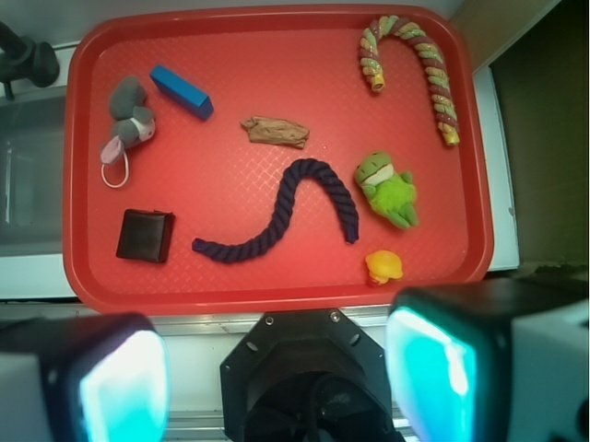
Query: How far away from the viewer does the driftwood at (275, 130) sit? A rough figure will do. Write numbers in words.
Result: eleven inches
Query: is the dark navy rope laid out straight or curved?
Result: it's curved, in a wavy s-like shape.
Query: How far off is the red tray at (277, 290) from whoever took this picture? A rough figure will do. Write numbers in words.
Result: eleven inches
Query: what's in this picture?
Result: a red tray seen from above with two twisted ropes, a couple of plush toys, a blue block, a brown piece that looks like wood, a dark square item and a small yellow toy on it, with parts of a gripper at the bottom.
Query: What depth would a depth sensor at the camera report for the green frog at (388, 189)? A rough figure will do. Write numbers in words.
Result: eleven inches
Query: The spot at (159, 178) closer than 8 inches to the lens? Return a boolean.
Result: false
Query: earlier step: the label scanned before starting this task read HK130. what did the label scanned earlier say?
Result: it said HK130.
